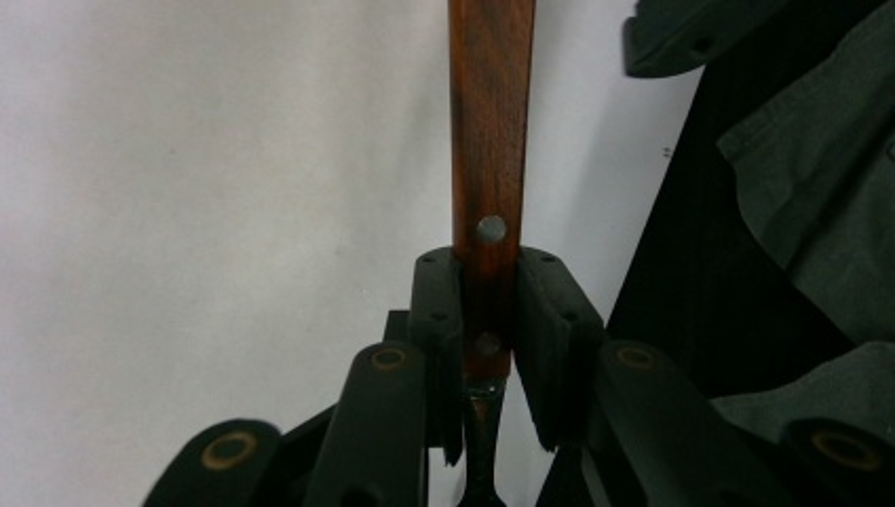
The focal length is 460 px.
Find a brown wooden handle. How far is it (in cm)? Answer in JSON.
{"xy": [492, 24], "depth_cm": 7.1}
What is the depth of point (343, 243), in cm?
14.1
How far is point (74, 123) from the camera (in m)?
0.132
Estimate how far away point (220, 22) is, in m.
0.132
